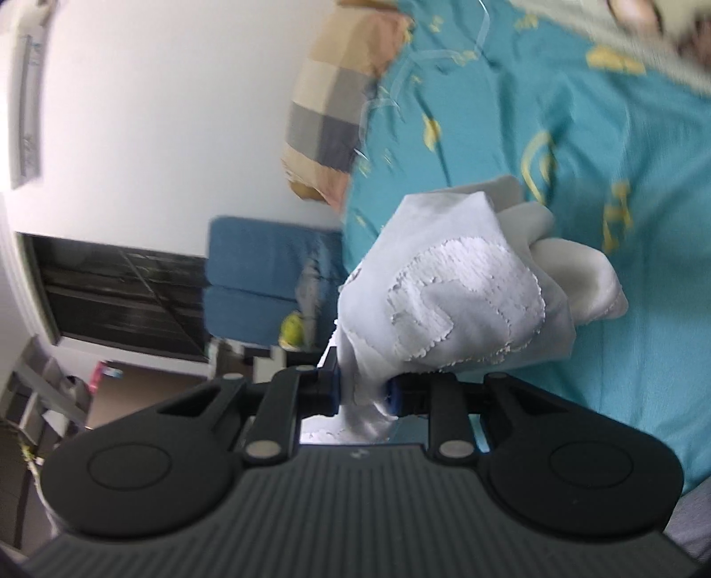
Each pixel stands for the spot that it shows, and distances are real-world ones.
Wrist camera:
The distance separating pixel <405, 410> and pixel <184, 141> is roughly 148.9 cm.
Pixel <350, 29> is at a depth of 85.3 cm.
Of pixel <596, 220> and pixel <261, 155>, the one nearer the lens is pixel <596, 220>.
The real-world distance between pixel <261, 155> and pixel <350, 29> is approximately 67.2 cm.
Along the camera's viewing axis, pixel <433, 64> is 57.5 cm out.
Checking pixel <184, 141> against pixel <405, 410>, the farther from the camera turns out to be pixel <184, 141>.
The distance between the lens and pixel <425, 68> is 61.2 cm.
